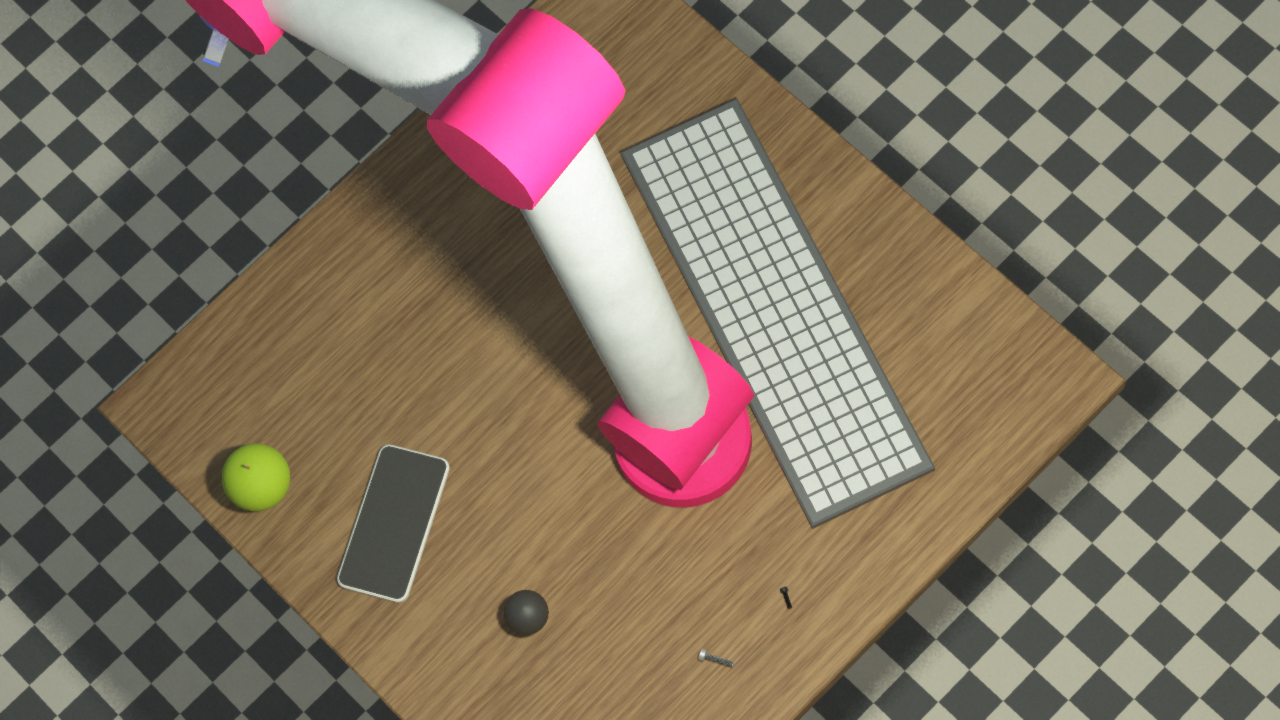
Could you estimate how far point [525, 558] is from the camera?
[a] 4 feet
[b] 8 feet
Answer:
[b]
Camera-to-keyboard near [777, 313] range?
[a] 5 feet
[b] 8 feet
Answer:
[b]
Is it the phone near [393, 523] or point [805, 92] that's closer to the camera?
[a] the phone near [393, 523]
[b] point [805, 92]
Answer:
[a]
